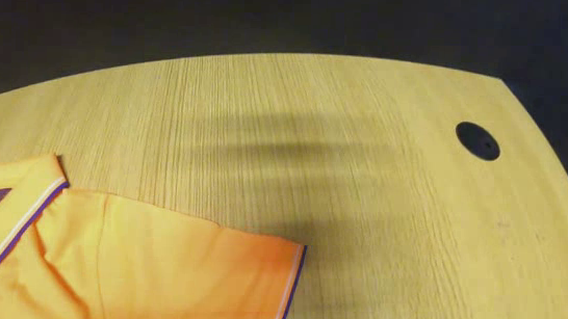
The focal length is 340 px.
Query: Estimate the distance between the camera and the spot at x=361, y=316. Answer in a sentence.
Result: The camera sees the spot at x=361, y=316 at a depth of 184 mm.
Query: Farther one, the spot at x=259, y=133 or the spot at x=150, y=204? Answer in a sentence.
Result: Comparing how far the spot at x=259, y=133 and the spot at x=150, y=204 are from the camera, the farther is the spot at x=259, y=133.
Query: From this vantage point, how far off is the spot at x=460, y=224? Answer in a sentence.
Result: In camera coordinates, the spot at x=460, y=224 has a depth of 238 mm.
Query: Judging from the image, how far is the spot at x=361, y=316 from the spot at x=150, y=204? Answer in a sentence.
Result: The distance separating the spot at x=361, y=316 and the spot at x=150, y=204 is roughly 170 mm.
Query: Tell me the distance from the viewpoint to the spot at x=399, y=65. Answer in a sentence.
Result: The spot at x=399, y=65 lies at roughly 379 mm from the camera.
